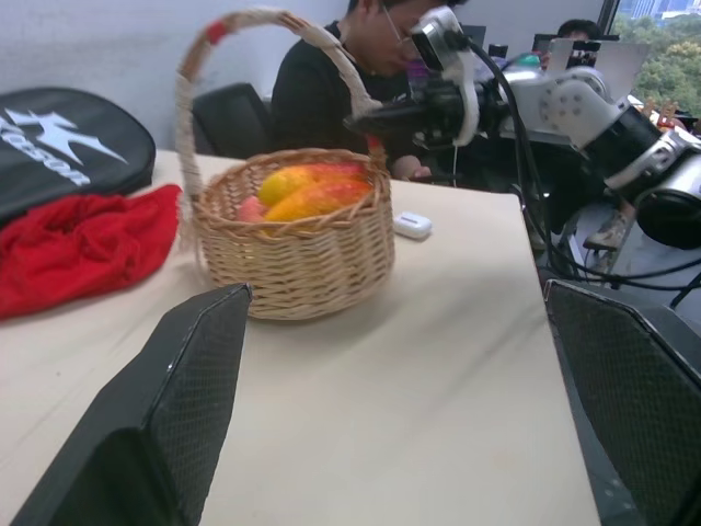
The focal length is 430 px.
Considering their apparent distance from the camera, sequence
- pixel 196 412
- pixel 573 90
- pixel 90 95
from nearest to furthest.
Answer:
pixel 196 412 → pixel 573 90 → pixel 90 95

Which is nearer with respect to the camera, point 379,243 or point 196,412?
point 196,412

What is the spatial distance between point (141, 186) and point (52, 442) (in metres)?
0.471

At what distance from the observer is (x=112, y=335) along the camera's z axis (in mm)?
394

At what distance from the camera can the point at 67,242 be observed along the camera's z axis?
47.1 centimetres

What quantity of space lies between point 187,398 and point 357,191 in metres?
0.354

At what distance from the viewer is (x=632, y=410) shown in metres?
0.071

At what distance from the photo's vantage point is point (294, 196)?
415 millimetres

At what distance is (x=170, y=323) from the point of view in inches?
2.92

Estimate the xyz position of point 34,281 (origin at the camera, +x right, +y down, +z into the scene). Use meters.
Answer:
(-0.318, 0.016, 0.434)

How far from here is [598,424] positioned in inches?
3.18

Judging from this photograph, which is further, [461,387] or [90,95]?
[90,95]

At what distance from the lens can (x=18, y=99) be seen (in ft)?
2.002

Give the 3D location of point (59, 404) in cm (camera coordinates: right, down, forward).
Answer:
(-21.7, 10.5, 32.2)

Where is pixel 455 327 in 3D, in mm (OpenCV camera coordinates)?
(101, 60, 416)

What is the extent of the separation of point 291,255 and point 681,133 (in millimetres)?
341

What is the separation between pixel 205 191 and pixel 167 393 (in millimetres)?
379

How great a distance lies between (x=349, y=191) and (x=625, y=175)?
0.236 m

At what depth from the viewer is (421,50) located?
0.344 metres

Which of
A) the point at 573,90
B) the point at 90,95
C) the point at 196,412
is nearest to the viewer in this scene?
the point at 196,412

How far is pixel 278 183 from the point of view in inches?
17.17

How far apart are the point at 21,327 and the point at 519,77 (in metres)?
0.500

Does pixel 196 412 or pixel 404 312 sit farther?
pixel 404 312
